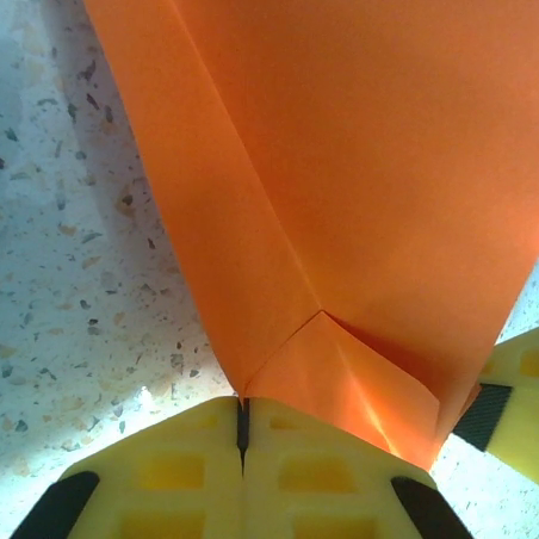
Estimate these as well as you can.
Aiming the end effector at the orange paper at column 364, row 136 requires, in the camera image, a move up.
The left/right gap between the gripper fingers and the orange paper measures 2 cm to the right.
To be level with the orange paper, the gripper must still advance 2 cm.
